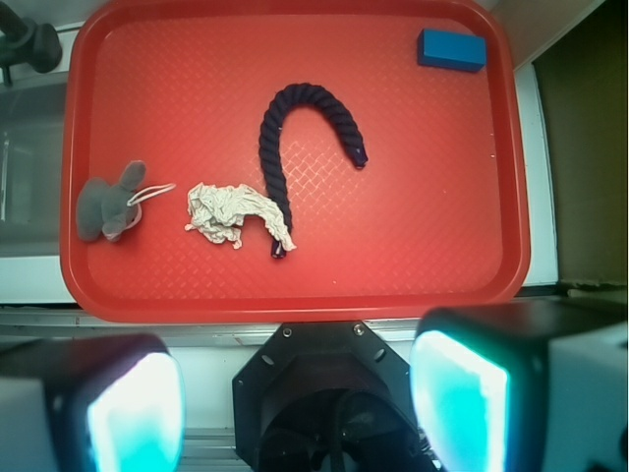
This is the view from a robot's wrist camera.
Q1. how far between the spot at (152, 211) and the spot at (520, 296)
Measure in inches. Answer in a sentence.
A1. Going straight from the spot at (152, 211) to the spot at (520, 296) covers 13.7 inches.

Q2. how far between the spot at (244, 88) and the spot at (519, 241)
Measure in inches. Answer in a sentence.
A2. Going straight from the spot at (244, 88) to the spot at (519, 241) covers 11.2 inches.

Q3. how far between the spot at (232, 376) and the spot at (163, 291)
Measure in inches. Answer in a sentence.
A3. Going straight from the spot at (232, 376) to the spot at (163, 291) covers 3.8 inches.

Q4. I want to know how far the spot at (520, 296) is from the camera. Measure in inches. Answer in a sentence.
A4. In camera coordinates, the spot at (520, 296) has a depth of 11.6 inches.

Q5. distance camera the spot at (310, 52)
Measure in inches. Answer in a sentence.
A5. From the lens, the spot at (310, 52) is about 11.6 inches away.

